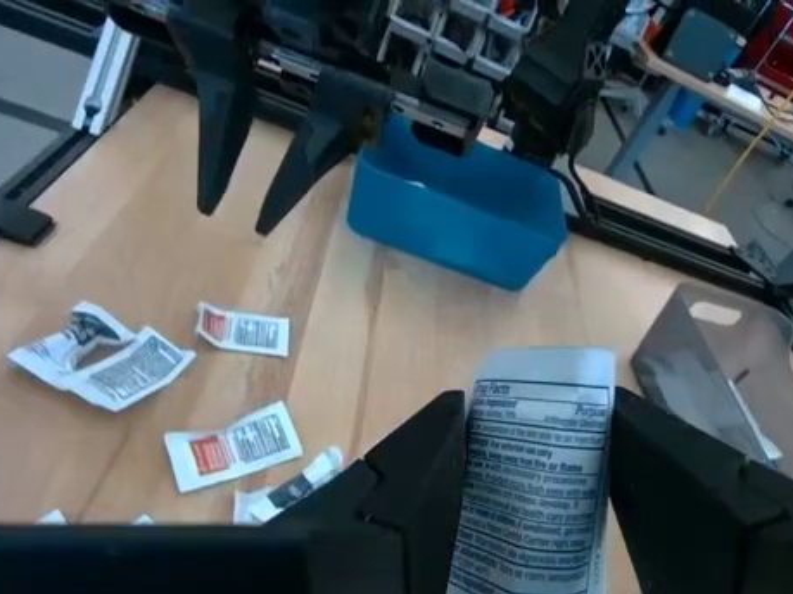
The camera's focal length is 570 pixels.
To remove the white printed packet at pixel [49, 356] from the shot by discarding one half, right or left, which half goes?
Left.
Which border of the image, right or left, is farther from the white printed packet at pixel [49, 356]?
Right.
